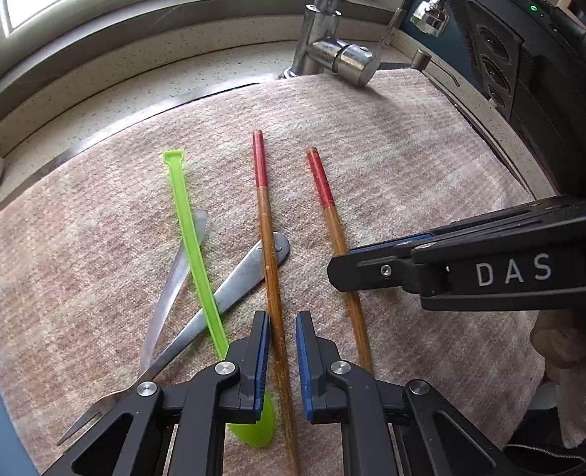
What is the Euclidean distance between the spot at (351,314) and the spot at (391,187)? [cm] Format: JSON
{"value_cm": 9.6}

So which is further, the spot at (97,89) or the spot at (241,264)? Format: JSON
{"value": "spot at (97,89)"}

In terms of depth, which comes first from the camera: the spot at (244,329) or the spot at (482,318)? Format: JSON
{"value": "spot at (244,329)"}

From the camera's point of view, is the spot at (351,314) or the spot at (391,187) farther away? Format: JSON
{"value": "spot at (391,187)"}

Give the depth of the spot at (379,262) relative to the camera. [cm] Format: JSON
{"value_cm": 10.2}

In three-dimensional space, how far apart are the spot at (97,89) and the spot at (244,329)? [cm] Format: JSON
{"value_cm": 33.5}

